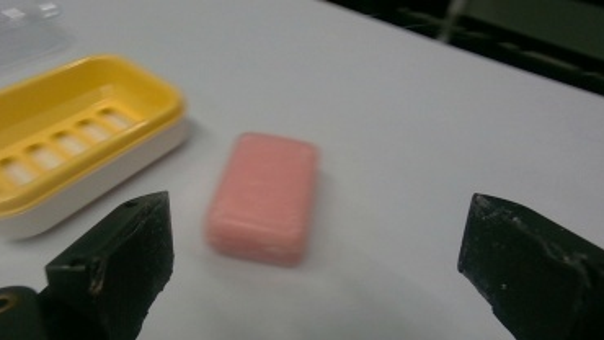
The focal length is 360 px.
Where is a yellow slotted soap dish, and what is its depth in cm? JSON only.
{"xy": [39, 136], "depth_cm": 23.0}
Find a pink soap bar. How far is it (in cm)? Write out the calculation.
Pixel: (263, 198)
Edges: (215, 189), (312, 207)
Size in the image = √((312 - 215)² + (207 - 189)²) = 99 px
Physical size ≈ 5.2 cm
Depth = focal length × physical size / size in the image = 360 × 5.2 / 99 = 18.9 cm
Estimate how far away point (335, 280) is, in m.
0.191
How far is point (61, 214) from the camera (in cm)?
18.9
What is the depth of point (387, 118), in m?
0.292
